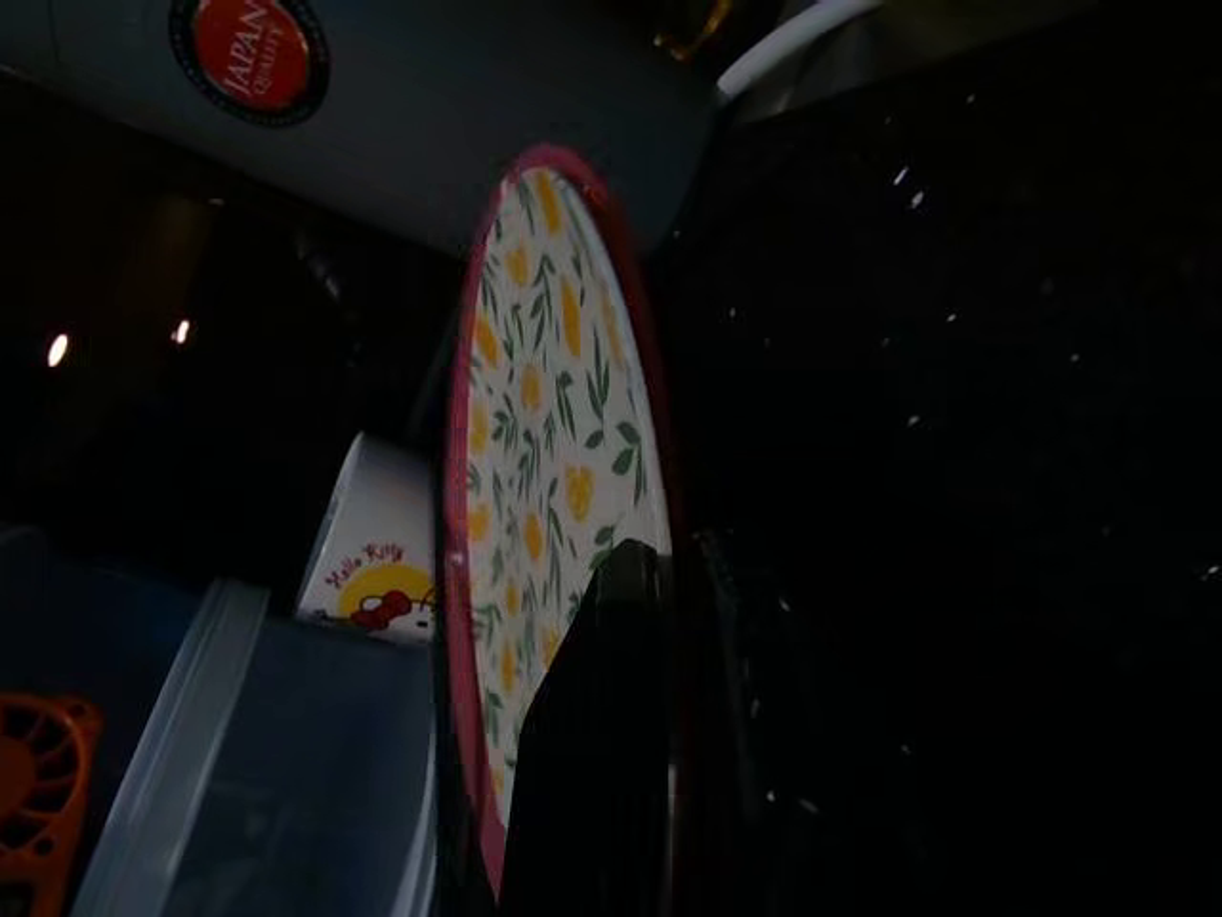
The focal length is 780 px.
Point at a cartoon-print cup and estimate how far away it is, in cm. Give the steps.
Location: (367, 583)
Opposite edges: (361, 631), (407, 455)
Apparent size = sqrt((407 - 361)^2 + (631 - 455)^2) = 182 px
Actual size: about 7.8 cm
Depth = focal length * actual size / apparent size = 780 * 7.8 / 182 = 33.4 cm
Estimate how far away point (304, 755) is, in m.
0.304
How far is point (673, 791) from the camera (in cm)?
7.8
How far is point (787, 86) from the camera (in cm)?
33.2
